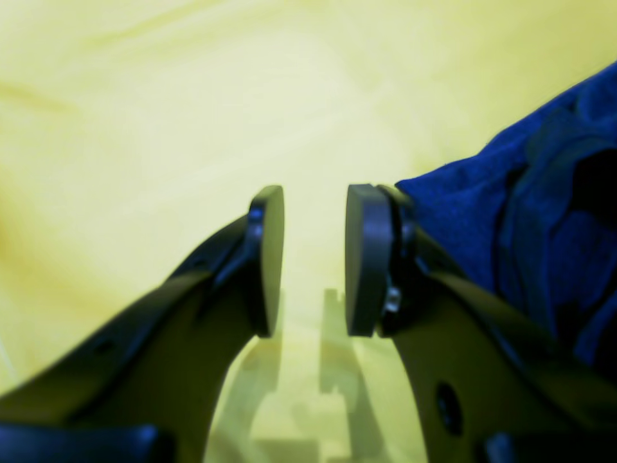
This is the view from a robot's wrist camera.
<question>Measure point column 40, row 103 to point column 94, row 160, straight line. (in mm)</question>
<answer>60 mm</answer>
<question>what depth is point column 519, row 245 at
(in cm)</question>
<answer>16.1 cm</answer>
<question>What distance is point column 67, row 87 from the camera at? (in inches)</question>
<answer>9.4 in</answer>
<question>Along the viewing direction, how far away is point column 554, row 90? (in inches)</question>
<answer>8.4 in</answer>
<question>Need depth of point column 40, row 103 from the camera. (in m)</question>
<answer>0.238 m</answer>
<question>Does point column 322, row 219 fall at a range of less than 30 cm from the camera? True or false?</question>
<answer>True</answer>
